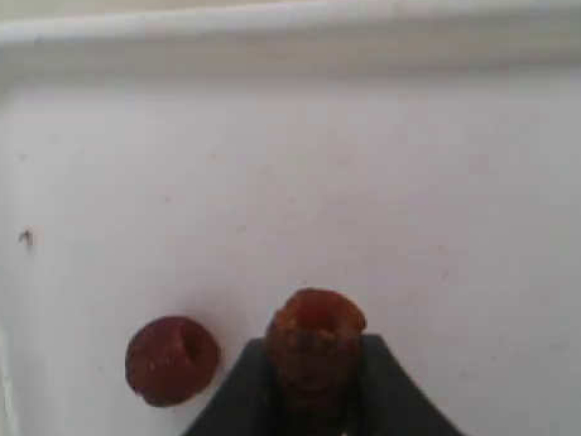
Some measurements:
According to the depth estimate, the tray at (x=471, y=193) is 16 cm from the camera.
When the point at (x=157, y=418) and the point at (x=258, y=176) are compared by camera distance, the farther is the point at (x=157, y=418).
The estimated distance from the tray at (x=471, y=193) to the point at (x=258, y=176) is 6 cm.
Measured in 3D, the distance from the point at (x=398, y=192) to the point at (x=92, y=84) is 10 cm.
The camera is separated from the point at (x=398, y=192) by 17 cm.
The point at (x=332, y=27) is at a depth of 16 cm.
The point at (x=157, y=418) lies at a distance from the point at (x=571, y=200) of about 15 cm.
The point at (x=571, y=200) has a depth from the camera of 16 cm.
